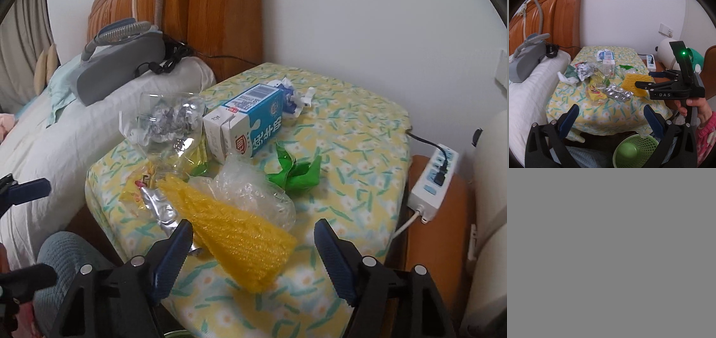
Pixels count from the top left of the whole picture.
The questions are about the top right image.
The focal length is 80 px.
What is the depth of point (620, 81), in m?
0.289
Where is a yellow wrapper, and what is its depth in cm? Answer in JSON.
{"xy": [596, 95], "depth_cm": 19.8}
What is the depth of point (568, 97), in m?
0.214
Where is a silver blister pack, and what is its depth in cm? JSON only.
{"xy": [619, 93], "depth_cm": 20.3}
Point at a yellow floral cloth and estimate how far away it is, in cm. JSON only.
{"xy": [607, 116], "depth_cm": 19.3}
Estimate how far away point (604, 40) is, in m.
0.535
